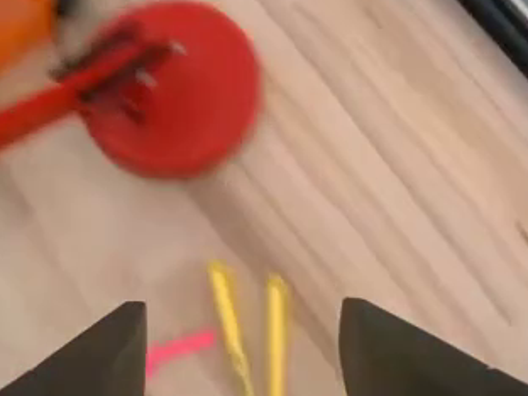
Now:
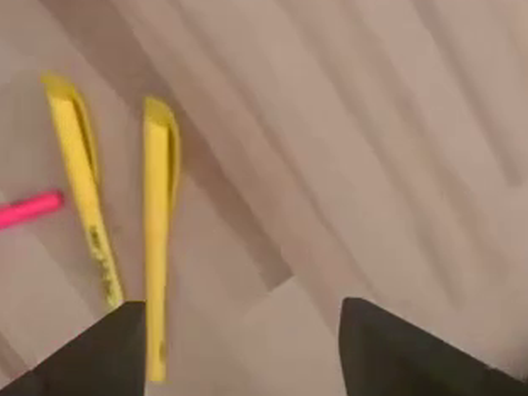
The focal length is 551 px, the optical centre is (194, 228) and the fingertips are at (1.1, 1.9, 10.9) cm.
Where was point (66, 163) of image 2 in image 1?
[219, 311]
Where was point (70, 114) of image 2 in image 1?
[221, 280]
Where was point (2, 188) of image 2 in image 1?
[179, 329]
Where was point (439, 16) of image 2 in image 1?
[443, 222]
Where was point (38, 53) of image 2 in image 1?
[203, 247]
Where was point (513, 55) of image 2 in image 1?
[494, 244]
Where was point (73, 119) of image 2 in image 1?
[223, 284]
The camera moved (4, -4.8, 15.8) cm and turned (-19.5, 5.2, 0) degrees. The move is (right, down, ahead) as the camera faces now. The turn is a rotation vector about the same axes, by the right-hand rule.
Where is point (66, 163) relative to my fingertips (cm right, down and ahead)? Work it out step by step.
Same point in image 1: (219, 311)
Lens distortion: small
With the camera's turn undone = (219, 311) rotated by (19.5, -5.2, 0) degrees = (168, 121)
Shift in x = 168 - 66 = 102 px
Pixels from centre = 168 - 194 = -26 px
Depth = (focal length * move right - pixels from centre * move ahead) / shift = (551 * 4 - (-26) * 15.8) / 102 = (2204 - (-410.8)) / 102 = 2614.8 / 102 = 25.6 cm
Right of the camera = (x - centre x) * depth / focal length = (66 - 194) * 25.6 / 551 = -5.9 cm
Down from the camera = (y - centre y) * depth / focal length = (163 - 228) * 25.6 / 551 = -3.0 cm
From the fingertips = (right, down, depth) - fingertips = (-5.9, -3.0, 25.6) - (1.1, 1.9, 10.9) = (-7.0, -4.9, 14.7) cm
Between the fingers? no
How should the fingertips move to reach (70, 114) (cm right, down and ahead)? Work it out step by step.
Same point in image 1: (221, 280)
Lens distortion: small
With the camera's turn undone = (221, 280) rotated by (19.5, -5.2, 0) degrees = (171, 89)
Shift in x = 171 - 70 = 101 px
Pixels from centre = 171 - 194 = -23 px
Depth = (focal length * move right - pixels from centre * move ahead) / shift = (551 * 4 - (-23) * 15.8) / 101 = (2204 - (-363.4)) / 101 = 2567.4 / 101 = 25.4 cm
Right of the camera = (x - centre x) * depth / focal length = (70 - 194) * 25.4 / 551 = -5.7 cm
Down from the camera = (y - centre y) * depth / focal length = (114 - 228) * 25.4 / 551 = -5.3 cm
From the fingertips = (right, down, depth) - fingertips = (-5.7, -5.3, 25.4) - (1.1, 1.9, 10.9) = (-6.8, -7.2, 14.5) cm
Between the fingers? no
